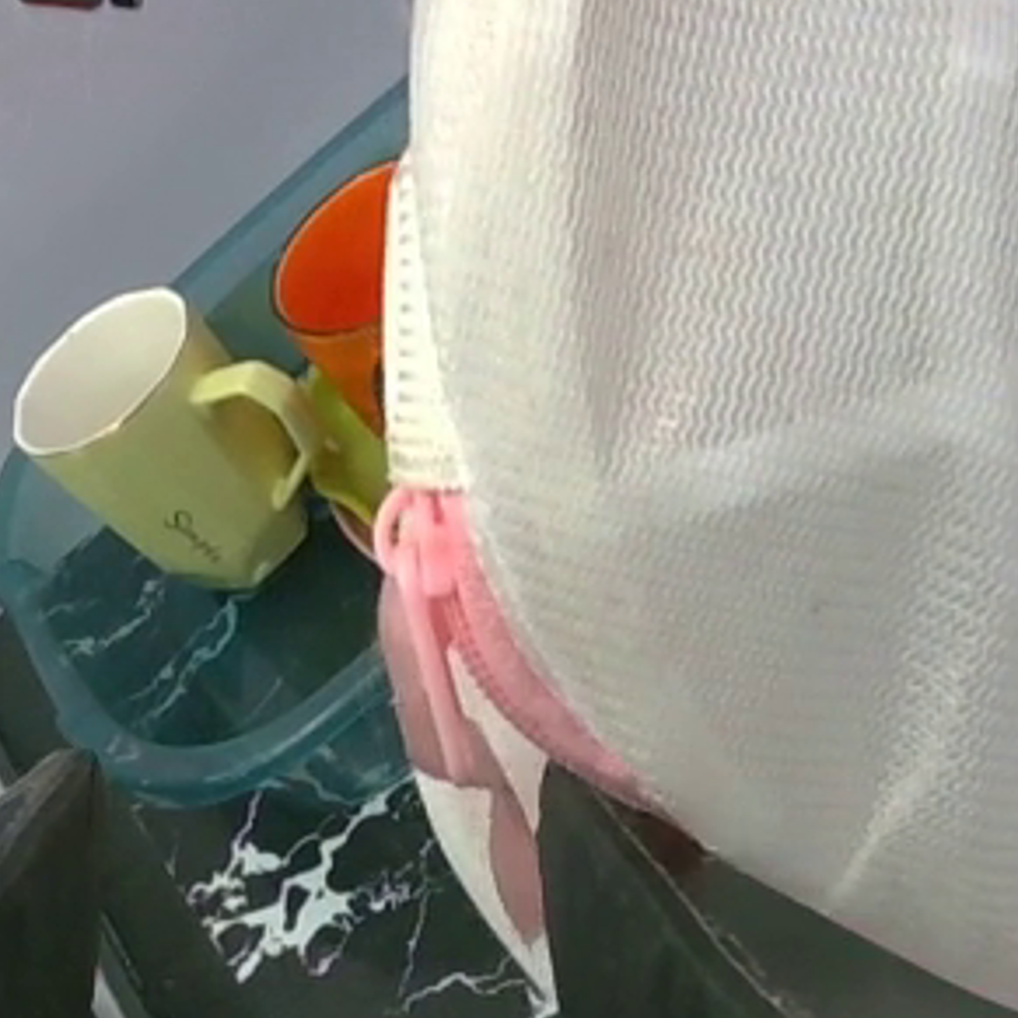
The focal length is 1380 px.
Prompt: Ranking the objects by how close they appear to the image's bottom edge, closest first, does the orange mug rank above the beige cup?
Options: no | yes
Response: no

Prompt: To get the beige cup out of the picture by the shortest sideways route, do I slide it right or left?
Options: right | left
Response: left

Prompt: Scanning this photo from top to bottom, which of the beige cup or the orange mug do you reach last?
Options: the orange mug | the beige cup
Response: the beige cup

